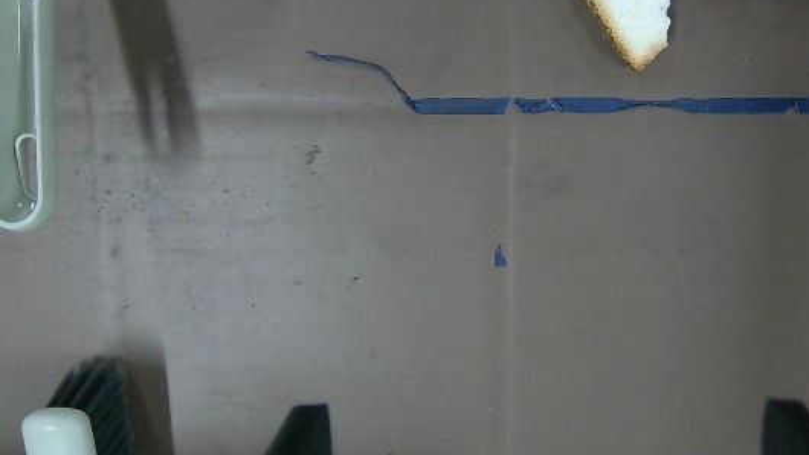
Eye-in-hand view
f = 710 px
<question>alignment move for the handle @ column 28, row 174, in m?</question>
<answer>Left: 0.259 m and up: 0.027 m.</answer>
<question>Still short of the handle @ column 28, row 174 after the jaws advance 0.3 m straight ahead? True or false?</question>
<answer>False.</answer>
